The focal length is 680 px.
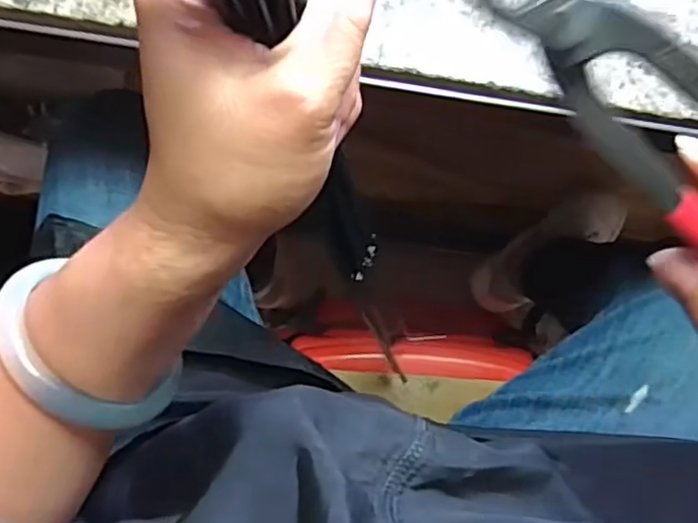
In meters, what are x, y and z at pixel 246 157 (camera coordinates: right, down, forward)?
(-0.028, -0.029, 0.193)

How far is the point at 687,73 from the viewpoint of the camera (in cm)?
17.0

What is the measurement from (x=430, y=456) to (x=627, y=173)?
0.736 feet

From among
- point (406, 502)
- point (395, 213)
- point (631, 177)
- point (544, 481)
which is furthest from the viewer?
point (395, 213)

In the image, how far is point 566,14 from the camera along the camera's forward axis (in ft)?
0.524

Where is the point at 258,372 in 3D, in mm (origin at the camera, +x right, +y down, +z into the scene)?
(-57, 71, 457)

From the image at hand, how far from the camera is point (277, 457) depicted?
0.945 ft

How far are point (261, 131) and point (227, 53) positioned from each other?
2.4 cm

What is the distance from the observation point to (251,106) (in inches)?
7.39

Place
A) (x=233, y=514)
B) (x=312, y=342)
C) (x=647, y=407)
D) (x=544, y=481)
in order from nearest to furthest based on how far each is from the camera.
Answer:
(x=233, y=514)
(x=544, y=481)
(x=647, y=407)
(x=312, y=342)

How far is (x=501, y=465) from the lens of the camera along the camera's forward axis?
1.250 feet

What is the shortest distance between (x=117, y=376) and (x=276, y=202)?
0.092m

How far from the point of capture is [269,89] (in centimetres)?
18.6

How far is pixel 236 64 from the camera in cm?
19.2

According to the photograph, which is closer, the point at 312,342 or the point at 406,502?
the point at 406,502

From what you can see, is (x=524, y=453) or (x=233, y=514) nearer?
(x=233, y=514)

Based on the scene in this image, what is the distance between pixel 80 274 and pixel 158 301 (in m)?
0.028

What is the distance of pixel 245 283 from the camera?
0.532 metres

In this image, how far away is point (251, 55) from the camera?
193 mm

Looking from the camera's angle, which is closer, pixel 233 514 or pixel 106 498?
pixel 233 514

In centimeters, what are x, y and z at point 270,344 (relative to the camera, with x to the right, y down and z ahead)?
(-4.9, 5.4, 45.6)

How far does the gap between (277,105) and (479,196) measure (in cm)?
81.7

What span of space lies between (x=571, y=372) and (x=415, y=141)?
55.5cm
